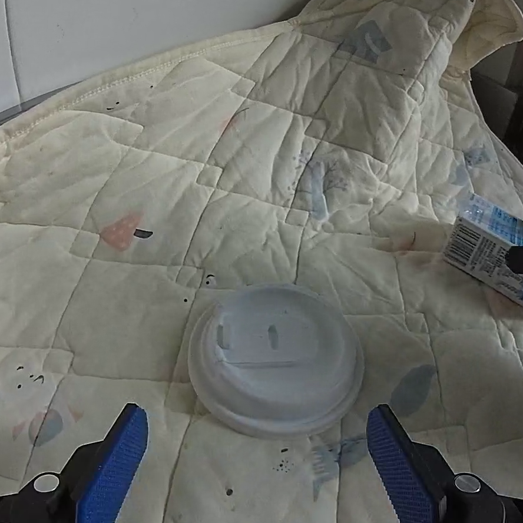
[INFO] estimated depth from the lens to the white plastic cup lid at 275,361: 17.4cm
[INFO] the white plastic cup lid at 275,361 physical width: 9.2cm
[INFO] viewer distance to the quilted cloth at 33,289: 19.4cm
